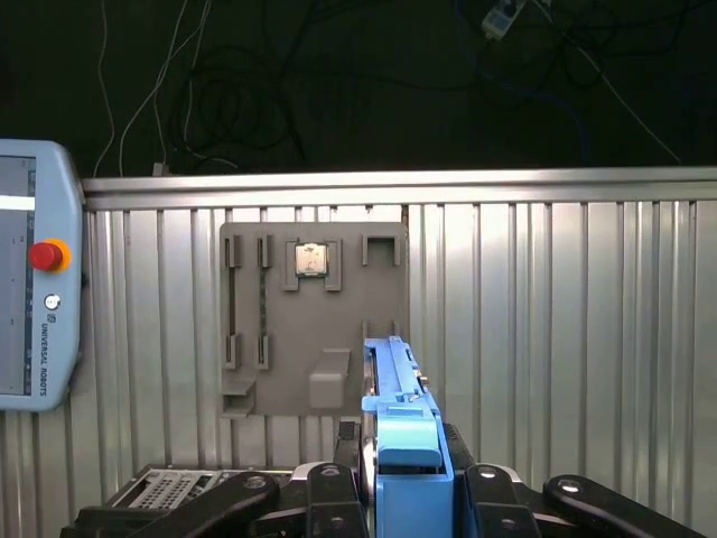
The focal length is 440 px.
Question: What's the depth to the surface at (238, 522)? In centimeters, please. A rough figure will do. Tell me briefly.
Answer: The distance from the camera to the surface at (238, 522) is 9 cm.

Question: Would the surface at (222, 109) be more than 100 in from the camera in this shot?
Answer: No.

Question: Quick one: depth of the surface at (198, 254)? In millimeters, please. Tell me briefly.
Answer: In camera coordinates, the surface at (198, 254) has a depth of 507 mm.

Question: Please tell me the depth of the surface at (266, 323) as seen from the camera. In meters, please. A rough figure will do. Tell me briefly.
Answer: The range from the camera to the surface at (266, 323) is 0.50 m.

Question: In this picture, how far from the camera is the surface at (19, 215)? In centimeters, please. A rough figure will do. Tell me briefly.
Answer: The depth of the surface at (19, 215) is 48 cm.

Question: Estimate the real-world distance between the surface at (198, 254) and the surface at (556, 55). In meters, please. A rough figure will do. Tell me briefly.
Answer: The surface at (198, 254) and the surface at (556, 55) are 1.28 m apart.

